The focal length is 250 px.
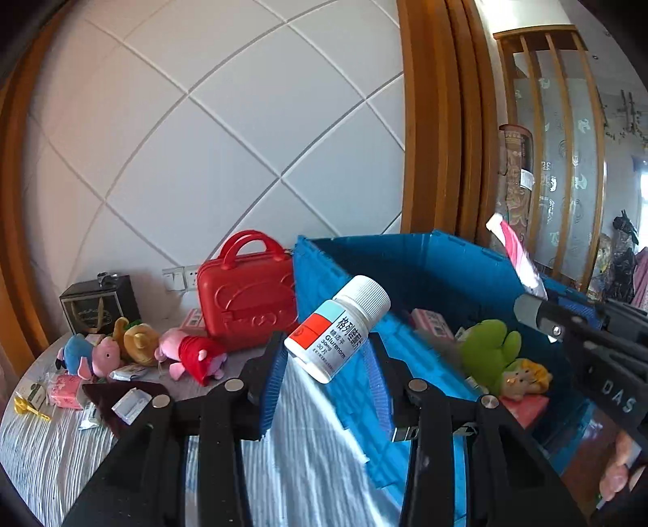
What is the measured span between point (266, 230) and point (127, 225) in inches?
18.28

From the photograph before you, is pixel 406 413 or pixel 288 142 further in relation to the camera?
pixel 288 142

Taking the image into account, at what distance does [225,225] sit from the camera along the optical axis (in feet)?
2.345

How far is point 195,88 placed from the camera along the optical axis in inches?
20.40

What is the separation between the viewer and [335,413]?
0.435 metres

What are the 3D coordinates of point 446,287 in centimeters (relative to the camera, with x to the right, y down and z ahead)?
(32.5, 3.3, 59.8)

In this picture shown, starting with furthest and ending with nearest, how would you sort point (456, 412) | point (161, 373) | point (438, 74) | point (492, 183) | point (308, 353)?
point (492, 183)
point (438, 74)
point (161, 373)
point (308, 353)
point (456, 412)

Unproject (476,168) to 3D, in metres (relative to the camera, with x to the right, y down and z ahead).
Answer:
(0.601, -0.413, 0.775)

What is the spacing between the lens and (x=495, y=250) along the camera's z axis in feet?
3.128

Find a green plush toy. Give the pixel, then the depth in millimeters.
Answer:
(486, 349), 360 millimeters

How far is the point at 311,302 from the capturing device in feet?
1.444

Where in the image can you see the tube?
(519, 256)

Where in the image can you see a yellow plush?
(527, 377)

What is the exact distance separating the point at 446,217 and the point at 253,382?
0.902 metres

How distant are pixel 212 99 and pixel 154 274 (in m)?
0.578

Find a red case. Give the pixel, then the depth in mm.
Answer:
(247, 296), 563 mm

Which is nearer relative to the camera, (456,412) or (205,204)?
(456,412)

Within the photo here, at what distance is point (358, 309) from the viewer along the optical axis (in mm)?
119

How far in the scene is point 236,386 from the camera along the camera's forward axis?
0.076 m

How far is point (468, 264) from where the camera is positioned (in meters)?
0.526

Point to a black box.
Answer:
(99, 304)

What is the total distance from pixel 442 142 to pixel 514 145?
21.69 inches

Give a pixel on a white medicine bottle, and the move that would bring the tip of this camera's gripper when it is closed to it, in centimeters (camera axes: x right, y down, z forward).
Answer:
[338,328], offset (0.8, -1.0, -2.0)
